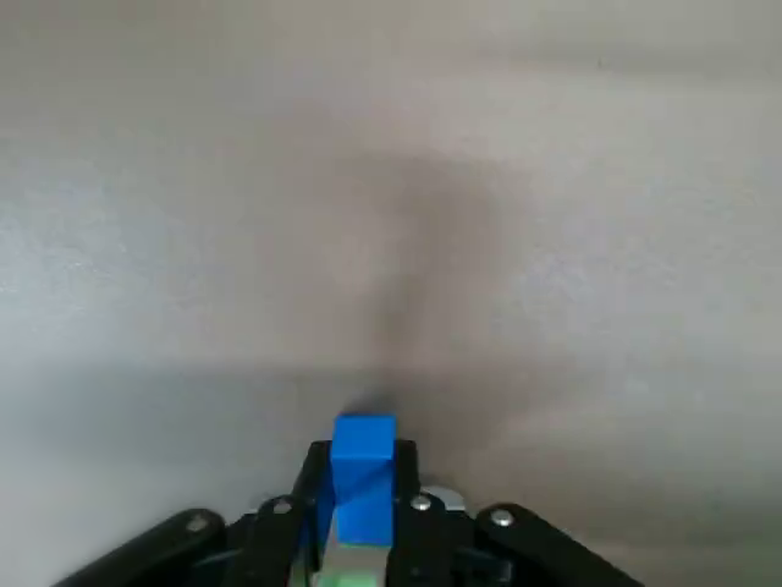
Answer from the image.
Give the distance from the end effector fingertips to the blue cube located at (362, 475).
Something like 1.7 cm.
